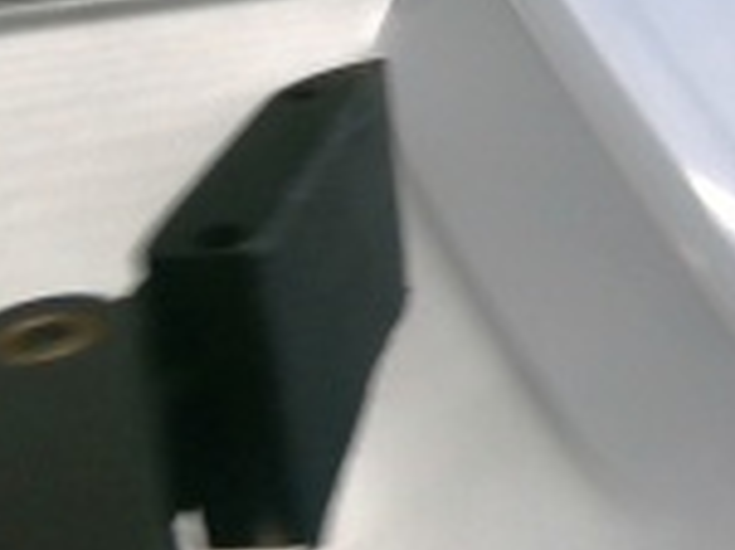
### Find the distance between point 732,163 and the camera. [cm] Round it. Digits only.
31

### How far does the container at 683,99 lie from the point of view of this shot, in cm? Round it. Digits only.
31

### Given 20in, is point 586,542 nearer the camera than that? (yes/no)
yes

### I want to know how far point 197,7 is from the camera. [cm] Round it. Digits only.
47

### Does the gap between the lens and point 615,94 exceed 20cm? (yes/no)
yes

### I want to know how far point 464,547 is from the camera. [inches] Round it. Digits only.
15

